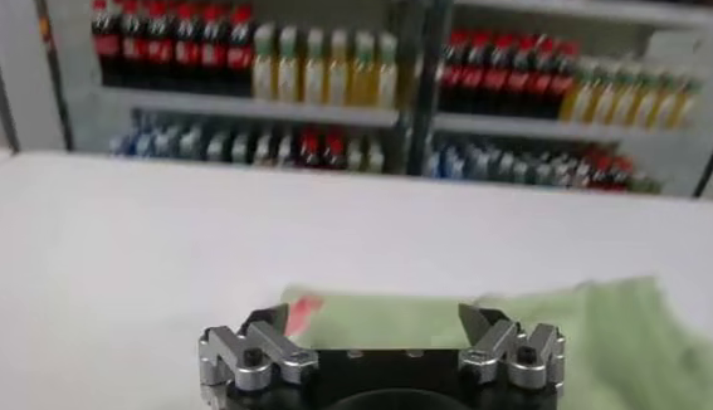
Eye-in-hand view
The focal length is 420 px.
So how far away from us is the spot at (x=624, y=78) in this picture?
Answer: 1.280 metres
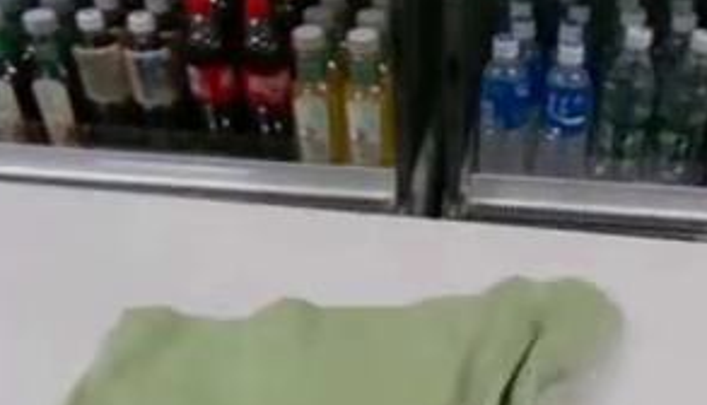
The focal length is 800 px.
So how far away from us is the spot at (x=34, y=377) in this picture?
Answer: 0.549 metres
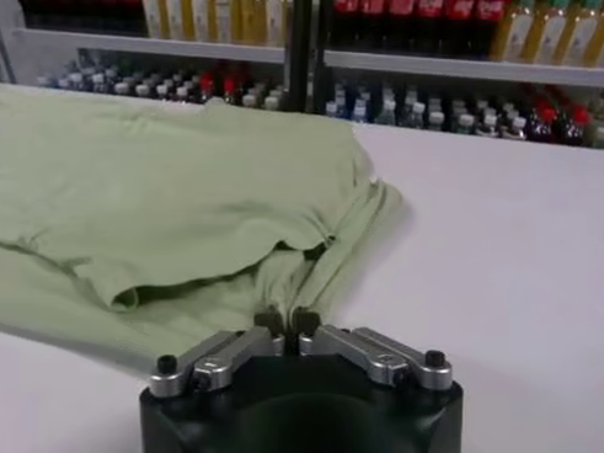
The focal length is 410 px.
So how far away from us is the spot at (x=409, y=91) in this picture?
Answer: 1.281 metres
